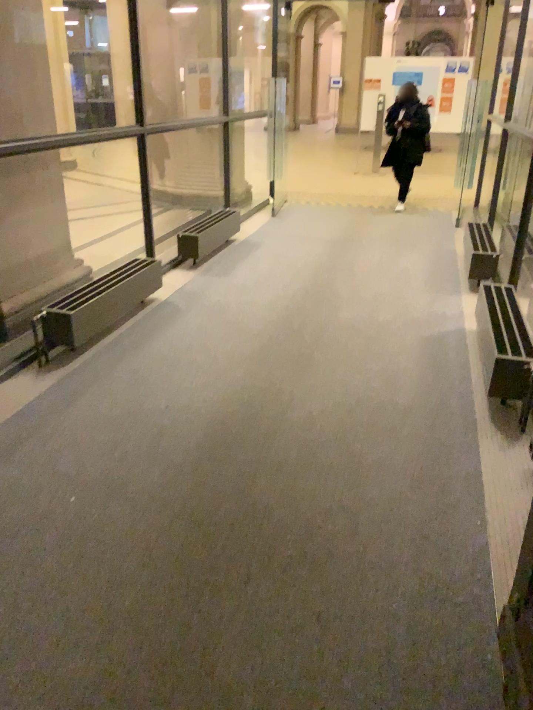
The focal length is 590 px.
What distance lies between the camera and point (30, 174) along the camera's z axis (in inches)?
148

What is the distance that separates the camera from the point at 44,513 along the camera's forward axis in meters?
2.16

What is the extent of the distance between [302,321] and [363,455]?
1.58 meters

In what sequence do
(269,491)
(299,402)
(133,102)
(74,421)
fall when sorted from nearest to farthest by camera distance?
(269,491)
(74,421)
(299,402)
(133,102)

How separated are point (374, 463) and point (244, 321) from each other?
5.68 feet

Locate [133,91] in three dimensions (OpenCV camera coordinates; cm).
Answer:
(-95, -185, 426)

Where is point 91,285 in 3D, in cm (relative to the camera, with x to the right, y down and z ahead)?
(-111, -39, 378)

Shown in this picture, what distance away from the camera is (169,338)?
3703mm

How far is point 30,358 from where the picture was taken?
3.30 metres

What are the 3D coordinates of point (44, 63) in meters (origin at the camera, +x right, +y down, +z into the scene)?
(-1.41, -1.81, 3.77)

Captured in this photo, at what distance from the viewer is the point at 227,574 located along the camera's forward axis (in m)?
1.90

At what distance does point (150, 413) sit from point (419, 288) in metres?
2.68

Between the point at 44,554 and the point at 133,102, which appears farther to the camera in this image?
the point at 133,102

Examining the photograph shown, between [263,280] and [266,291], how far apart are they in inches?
11.2

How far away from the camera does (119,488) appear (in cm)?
231

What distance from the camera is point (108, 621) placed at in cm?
173

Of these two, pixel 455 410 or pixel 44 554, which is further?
pixel 455 410

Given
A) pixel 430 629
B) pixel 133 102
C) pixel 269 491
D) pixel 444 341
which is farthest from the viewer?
pixel 133 102

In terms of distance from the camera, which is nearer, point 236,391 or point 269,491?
point 269,491

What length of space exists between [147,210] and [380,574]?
3336mm

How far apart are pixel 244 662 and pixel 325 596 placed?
0.34 meters

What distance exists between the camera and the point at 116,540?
2.03m

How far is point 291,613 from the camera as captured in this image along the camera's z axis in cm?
177
